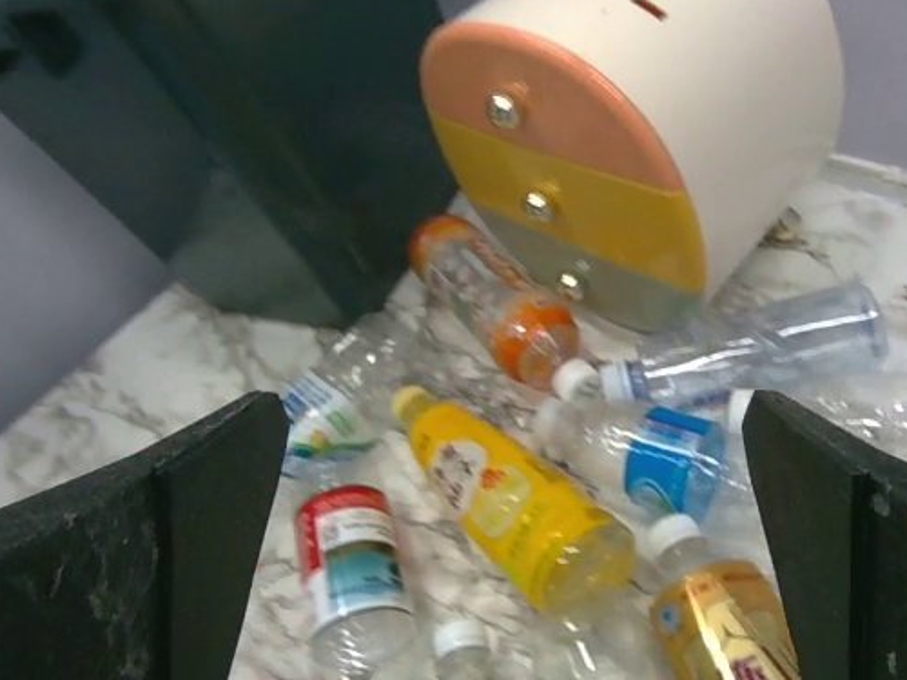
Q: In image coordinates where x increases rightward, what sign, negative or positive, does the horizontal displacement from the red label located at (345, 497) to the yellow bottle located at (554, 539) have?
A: positive
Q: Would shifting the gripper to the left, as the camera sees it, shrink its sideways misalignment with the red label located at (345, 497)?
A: yes
